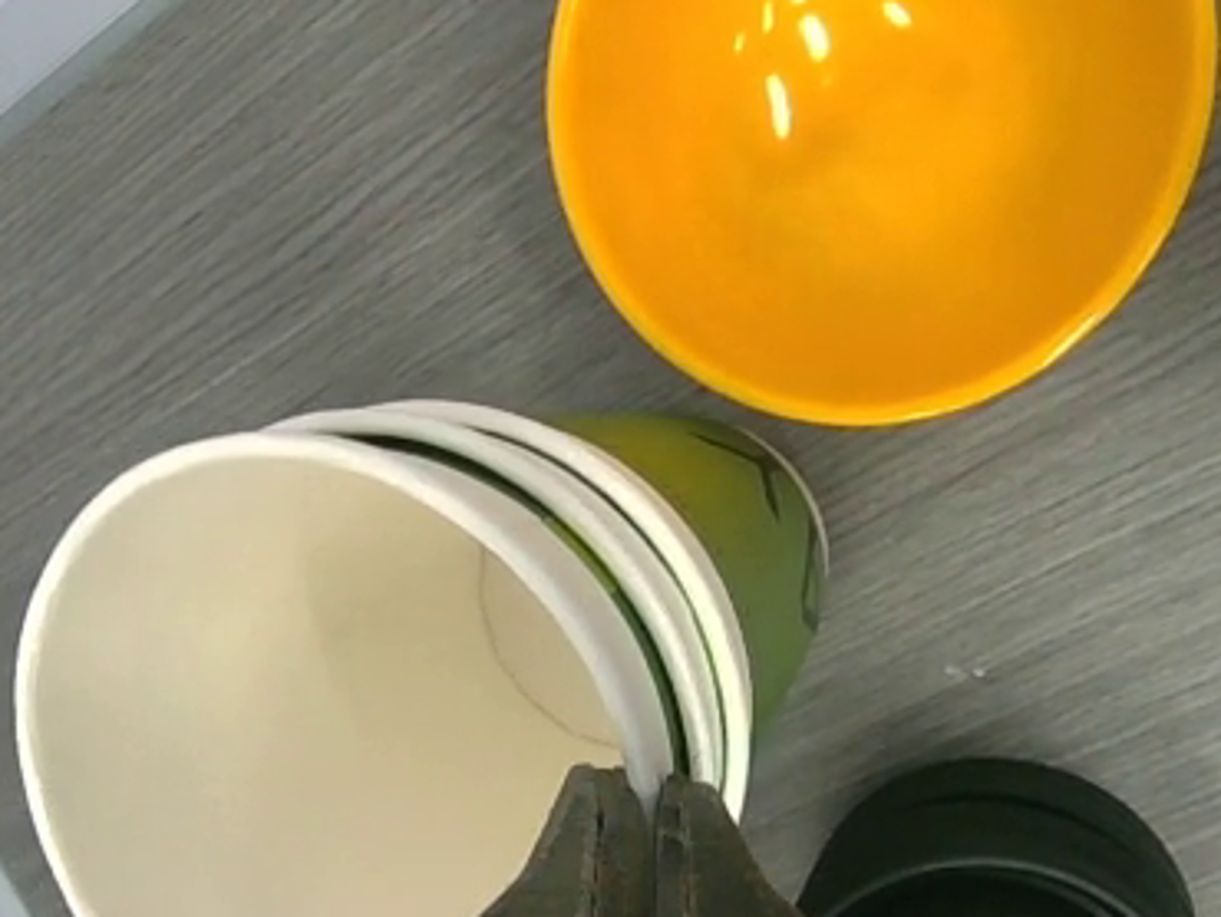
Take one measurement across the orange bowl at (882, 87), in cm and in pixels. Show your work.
Real size ≈ 11.1 cm
Opposite edges: (549, 131), (1206, 131)
Apparent size = 1206 - 549 = 657 px
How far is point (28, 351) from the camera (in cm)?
34.2
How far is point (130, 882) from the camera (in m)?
0.177
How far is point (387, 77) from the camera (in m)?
0.299
